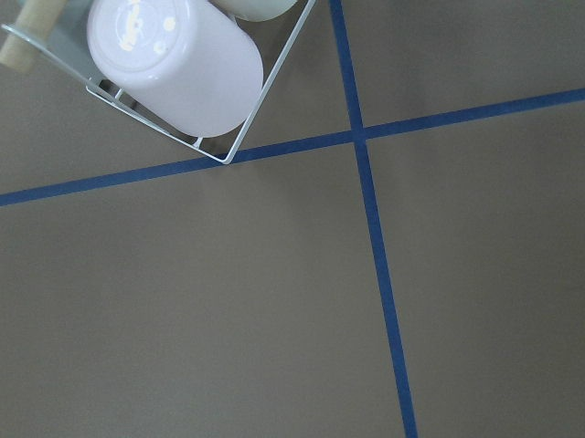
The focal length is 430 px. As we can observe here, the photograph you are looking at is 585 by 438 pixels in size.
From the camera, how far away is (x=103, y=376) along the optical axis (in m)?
0.360

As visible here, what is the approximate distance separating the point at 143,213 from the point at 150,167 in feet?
0.130

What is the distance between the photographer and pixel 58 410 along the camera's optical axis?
0.362m

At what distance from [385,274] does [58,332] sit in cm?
28.0

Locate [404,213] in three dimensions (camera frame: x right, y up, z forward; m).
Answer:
(0.091, 0.006, 0.347)

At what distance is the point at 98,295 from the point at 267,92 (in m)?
0.223

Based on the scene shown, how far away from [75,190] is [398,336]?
0.977 ft

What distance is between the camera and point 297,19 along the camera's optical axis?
35.1 centimetres

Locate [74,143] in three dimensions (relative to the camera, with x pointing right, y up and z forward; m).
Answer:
(-0.186, 0.066, 0.362)

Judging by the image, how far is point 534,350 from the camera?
0.341 meters

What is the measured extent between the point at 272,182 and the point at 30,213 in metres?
0.210

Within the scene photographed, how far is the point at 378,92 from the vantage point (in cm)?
34.9

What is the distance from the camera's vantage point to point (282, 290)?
1.156 ft

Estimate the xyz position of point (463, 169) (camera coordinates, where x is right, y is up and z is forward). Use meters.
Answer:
(0.139, 0.042, 0.345)

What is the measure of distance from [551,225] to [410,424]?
0.197m

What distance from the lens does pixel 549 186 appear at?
1.118ft

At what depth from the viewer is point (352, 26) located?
0.350 meters

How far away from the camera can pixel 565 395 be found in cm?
33.9
